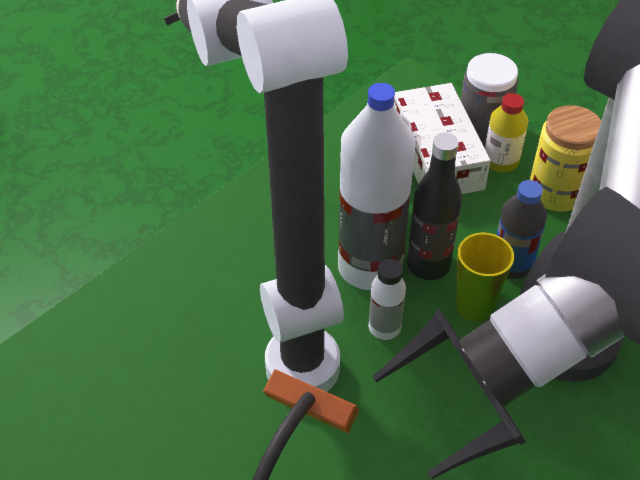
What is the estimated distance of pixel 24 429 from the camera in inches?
46.13

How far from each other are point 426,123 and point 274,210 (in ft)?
1.652

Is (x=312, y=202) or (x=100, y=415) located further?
(x=100, y=415)

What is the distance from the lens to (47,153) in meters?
2.685

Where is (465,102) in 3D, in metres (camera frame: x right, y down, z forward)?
(0.214, -0.203, 1.443)

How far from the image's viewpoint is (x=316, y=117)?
2.907 feet

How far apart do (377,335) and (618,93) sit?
1.584 feet

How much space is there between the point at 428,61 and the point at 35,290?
1.333 metres

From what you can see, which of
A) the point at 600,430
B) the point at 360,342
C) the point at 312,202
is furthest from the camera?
the point at 360,342

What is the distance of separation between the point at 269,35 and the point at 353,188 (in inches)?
15.30

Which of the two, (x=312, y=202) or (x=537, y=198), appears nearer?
(x=312, y=202)

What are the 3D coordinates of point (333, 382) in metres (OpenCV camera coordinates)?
(0.017, 0.175, 1.201)

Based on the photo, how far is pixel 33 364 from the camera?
48.44 inches

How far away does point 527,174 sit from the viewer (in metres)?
1.443

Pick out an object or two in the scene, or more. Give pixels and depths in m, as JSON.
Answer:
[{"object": "cup", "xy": [479, 286], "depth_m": 1.203}]

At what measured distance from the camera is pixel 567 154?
130.4cm

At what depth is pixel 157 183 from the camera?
261.4 centimetres

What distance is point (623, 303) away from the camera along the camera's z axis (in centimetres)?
77.3
